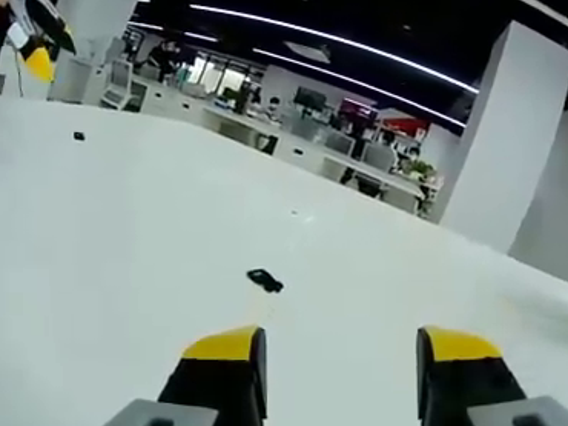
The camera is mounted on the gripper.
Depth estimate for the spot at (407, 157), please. 3.96 metres
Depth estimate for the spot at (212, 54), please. 4.26 metres
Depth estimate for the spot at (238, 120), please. 2.84 metres
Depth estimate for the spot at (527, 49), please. 1.78 metres
